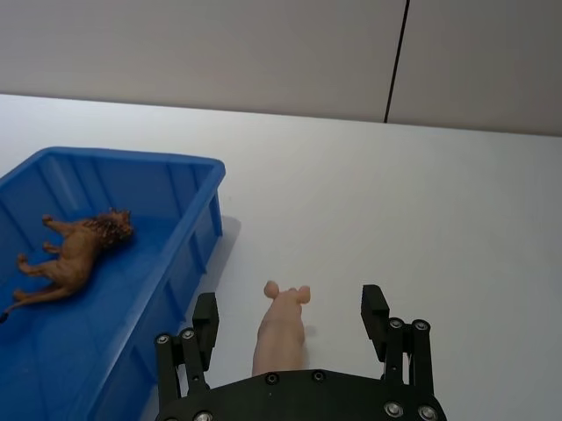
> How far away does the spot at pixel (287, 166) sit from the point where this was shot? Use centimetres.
That's 42.0 cm.
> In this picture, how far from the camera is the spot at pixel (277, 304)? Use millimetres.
Somewhere near 218 mm.
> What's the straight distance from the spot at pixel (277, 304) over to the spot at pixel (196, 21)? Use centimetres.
About 41.9 cm, straight-line.
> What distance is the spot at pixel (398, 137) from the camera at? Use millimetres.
It's roughly 463 mm from the lens.
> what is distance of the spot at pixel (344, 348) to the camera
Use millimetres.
It's roughly 248 mm from the lens.
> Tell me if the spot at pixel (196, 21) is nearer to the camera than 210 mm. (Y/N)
N
